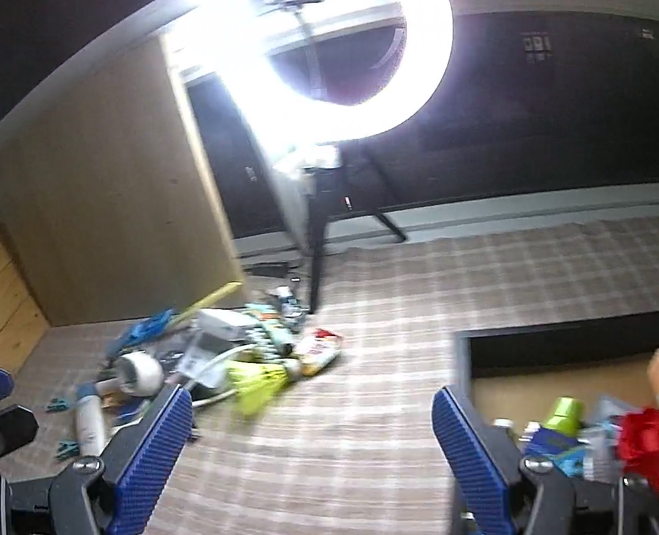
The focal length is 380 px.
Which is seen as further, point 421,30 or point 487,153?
point 487,153

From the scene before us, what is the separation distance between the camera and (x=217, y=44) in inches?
14.75

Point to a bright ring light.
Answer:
(433,21)

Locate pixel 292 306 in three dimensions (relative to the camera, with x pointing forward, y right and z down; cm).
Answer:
(48.1, -4.7, 5.1)

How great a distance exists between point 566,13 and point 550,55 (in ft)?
0.242

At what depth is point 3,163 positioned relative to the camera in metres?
0.532

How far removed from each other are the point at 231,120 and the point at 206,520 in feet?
1.716

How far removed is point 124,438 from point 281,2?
0.437 meters

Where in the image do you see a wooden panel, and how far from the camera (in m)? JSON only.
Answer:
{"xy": [96, 186], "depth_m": 0.508}

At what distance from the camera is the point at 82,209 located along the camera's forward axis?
0.532 m

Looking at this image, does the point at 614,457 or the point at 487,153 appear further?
the point at 487,153

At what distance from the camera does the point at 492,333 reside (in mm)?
330

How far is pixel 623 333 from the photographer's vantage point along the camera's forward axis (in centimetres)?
28.7

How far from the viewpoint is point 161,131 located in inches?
17.73

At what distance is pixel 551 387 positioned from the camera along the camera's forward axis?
12.00 inches

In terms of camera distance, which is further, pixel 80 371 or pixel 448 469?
pixel 80 371

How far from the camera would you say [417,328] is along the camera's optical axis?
0.424 metres

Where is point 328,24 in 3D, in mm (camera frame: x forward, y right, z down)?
(383, 2, -290)

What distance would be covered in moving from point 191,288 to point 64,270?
312 mm
